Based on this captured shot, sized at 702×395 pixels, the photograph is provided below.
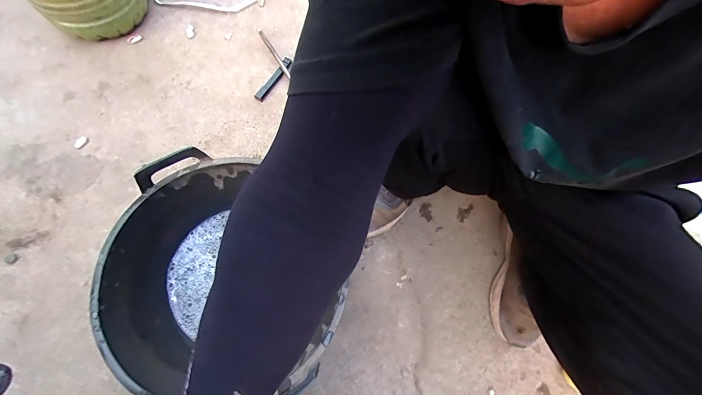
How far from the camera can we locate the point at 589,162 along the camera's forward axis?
0.25m

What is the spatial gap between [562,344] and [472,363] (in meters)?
0.24

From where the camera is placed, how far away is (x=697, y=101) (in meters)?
0.18

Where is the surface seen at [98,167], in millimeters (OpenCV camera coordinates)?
(-537, -63, 645)

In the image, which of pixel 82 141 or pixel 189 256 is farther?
pixel 82 141

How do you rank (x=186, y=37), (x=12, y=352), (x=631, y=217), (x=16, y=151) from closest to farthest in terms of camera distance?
(x=631, y=217)
(x=12, y=352)
(x=16, y=151)
(x=186, y=37)

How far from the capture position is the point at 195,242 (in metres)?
0.58

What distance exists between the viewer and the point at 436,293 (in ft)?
2.03

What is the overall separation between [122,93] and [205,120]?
0.22 m

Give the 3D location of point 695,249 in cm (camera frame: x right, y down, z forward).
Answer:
(37.7, 5.7, 33.3)

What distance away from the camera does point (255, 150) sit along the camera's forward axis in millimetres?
690

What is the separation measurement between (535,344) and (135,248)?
0.75 meters

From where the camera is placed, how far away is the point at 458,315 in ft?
1.99

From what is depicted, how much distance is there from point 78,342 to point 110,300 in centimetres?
15.6

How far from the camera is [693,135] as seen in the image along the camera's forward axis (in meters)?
0.19

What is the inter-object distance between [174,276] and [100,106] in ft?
1.52

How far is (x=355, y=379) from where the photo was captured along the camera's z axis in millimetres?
559

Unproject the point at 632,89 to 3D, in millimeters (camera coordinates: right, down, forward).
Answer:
(193, -74, 208)

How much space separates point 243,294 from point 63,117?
2.648 ft

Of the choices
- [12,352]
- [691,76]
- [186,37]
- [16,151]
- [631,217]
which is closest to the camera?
[691,76]

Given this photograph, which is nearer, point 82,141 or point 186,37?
point 82,141

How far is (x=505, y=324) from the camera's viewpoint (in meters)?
0.57
